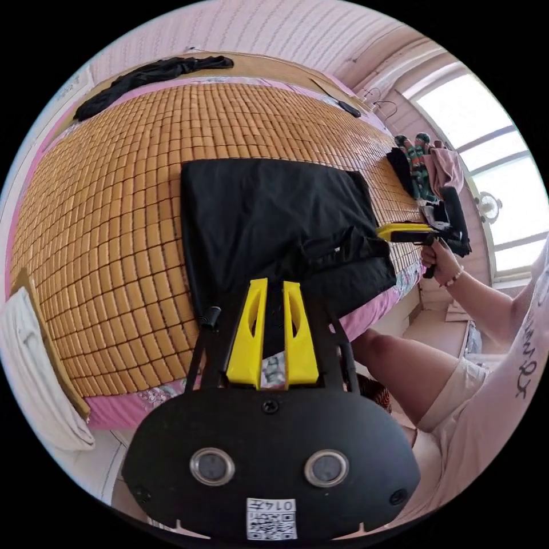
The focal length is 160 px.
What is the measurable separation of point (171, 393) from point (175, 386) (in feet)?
0.06

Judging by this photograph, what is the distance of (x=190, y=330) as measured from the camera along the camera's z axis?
0.776ft

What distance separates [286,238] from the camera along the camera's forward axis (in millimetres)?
308

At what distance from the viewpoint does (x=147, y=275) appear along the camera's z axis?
0.720 ft

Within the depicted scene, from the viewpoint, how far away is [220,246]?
257mm

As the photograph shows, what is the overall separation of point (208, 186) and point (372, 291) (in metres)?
0.46

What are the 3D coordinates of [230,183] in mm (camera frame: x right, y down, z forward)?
(-88, -188, 274)

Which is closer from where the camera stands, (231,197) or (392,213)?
(231,197)

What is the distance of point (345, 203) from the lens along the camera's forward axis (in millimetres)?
381

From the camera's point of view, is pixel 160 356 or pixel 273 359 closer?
pixel 160 356

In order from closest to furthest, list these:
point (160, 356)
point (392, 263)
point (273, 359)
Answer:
1. point (160, 356)
2. point (273, 359)
3. point (392, 263)

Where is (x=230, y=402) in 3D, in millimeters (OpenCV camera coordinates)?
(-16, 43, 46)

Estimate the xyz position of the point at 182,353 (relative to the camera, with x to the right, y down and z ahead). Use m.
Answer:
(-0.156, 0.123, 0.227)

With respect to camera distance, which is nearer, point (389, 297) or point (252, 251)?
point (252, 251)

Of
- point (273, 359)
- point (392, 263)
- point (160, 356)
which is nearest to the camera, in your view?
point (160, 356)

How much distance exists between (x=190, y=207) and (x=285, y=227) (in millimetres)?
185

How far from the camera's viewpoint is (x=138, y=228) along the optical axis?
21.8 centimetres

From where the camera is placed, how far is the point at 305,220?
0.33 meters

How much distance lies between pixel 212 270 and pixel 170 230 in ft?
0.36

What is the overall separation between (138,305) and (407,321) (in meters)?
2.22

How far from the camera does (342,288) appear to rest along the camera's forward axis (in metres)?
0.35

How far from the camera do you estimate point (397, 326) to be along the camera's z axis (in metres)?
1.39

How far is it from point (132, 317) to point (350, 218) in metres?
0.52
